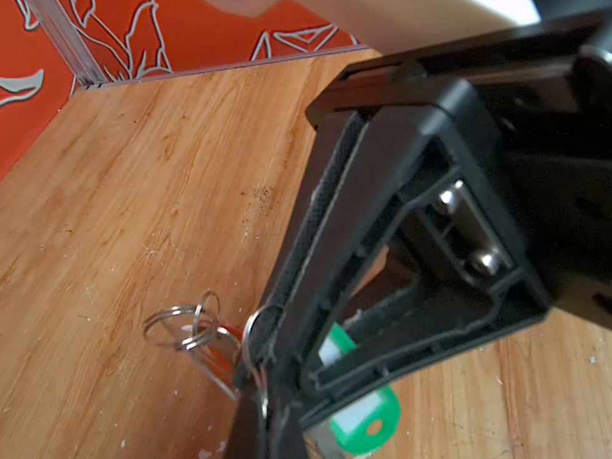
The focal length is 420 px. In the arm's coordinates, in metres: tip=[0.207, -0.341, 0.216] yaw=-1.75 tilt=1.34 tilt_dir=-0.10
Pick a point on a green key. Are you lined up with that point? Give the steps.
Green key: pixel (363, 421)
Going straight down, the gripper lands: below the image
Offset right in the image: about 0.018 m
Offset up in the image: about 0.008 m
Image right, in the arm's axes = (cos(yaw), sin(yaw)) = (cos(-1.75), sin(-1.75)) = (-0.178, -0.984)
Image up, in the arm's axes = (-sin(yaw), cos(yaw)) = (0.984, -0.178)
Move = offset right * image right + offset up * image up = 0.018 * (-0.178, -0.984) + 0.008 * (0.984, -0.178) = (0.005, -0.019) m
New position = tip + move = (0.207, -0.341) + (0.005, -0.019) = (0.212, -0.360) m
Distance to move = sqrt(0.005^2 + (-0.019)^2) = 0.01965 m
Lined up (within 0.02 m)? 0.01965 < 0.02, so yes
